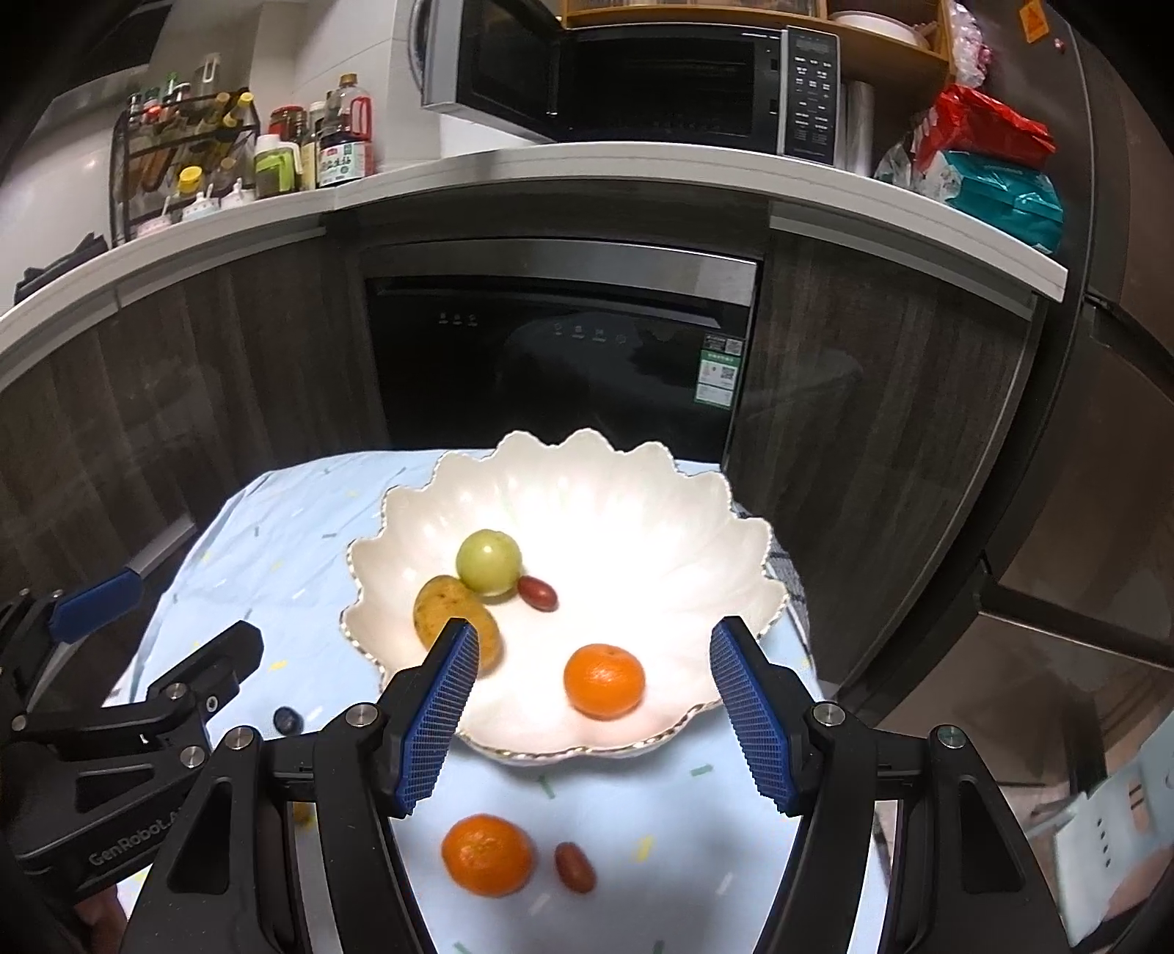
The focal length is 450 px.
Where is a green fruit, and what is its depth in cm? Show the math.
Pixel: (486, 558)
Edge pixels: (488, 529), (488, 596)
Size in pixels = 596 − 529 = 67 px
Real size ≈ 4.6 cm
Depth = focal length × real size / size in pixels = 450 × 4.6 / 67 = 30.9 cm
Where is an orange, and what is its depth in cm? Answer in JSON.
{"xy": [601, 677], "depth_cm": 23.5}
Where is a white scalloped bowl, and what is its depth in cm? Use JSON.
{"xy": [646, 555], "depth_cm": 35.9}
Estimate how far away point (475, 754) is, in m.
0.234
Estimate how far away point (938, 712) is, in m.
0.458
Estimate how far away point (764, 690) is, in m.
0.084
